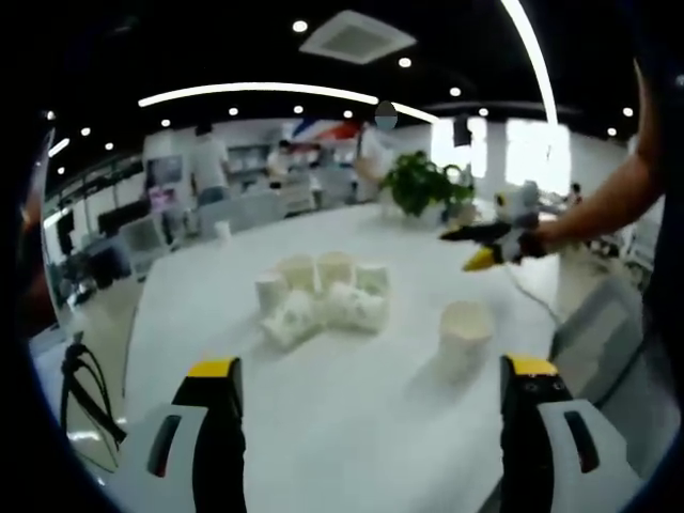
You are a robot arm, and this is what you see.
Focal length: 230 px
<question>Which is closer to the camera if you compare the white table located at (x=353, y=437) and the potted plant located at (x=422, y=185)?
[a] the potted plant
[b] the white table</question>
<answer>b</answer>
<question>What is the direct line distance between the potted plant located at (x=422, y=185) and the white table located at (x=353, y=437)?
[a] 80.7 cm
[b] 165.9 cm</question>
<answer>a</answer>
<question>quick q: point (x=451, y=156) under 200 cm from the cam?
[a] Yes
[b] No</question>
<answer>b</answer>
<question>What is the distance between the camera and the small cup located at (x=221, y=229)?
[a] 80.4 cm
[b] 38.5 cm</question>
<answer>a</answer>
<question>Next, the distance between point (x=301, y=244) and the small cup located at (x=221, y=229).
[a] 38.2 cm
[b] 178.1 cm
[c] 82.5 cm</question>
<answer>a</answer>
